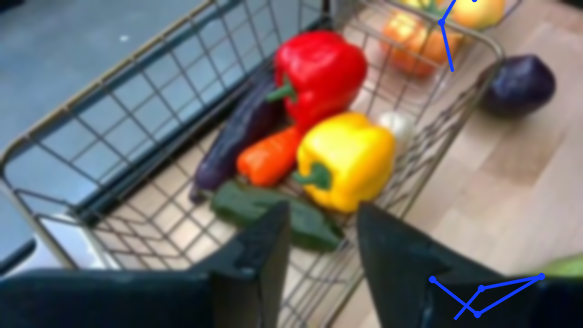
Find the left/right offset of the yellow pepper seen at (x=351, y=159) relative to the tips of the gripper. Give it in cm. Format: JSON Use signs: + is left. {"left_cm": -3.3}
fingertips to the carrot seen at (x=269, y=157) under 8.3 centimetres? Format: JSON {"answer": false}
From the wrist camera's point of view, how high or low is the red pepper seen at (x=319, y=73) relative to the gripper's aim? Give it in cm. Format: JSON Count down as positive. {"down_cm": -4.5}
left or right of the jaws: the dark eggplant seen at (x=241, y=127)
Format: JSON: {"answer": "left"}
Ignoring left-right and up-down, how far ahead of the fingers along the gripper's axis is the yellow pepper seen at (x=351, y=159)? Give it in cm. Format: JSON {"answer_cm": 11.9}
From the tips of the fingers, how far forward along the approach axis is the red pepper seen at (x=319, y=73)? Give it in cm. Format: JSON {"answer_cm": 16.0}
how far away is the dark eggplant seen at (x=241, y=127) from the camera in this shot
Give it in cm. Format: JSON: {"answer_cm": 28.6}
